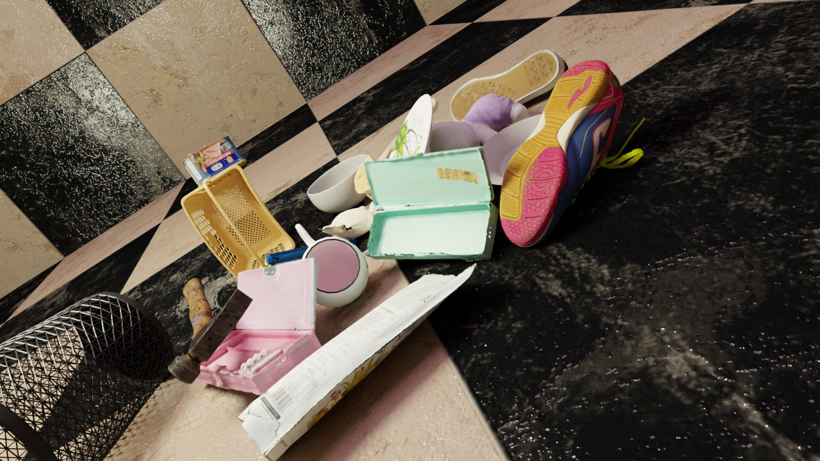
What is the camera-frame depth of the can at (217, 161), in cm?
107.8
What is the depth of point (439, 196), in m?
0.70
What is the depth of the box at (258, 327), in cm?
74.1
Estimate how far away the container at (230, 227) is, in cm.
105.4
